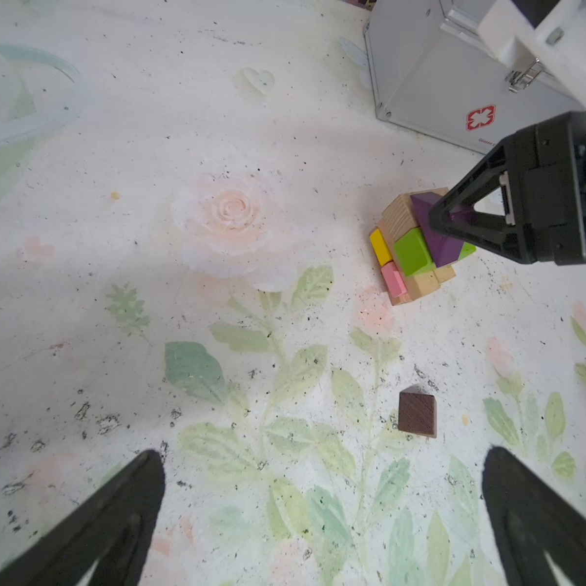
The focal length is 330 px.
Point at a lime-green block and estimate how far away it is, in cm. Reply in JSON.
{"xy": [411, 250], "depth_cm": 26.9}
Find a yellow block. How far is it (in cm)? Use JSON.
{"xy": [380, 245], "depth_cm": 30.8}
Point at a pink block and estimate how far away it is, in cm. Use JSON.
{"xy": [394, 281], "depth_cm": 29.8}
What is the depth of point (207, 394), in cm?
22.8
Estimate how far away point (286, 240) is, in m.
0.296
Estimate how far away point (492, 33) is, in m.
0.182
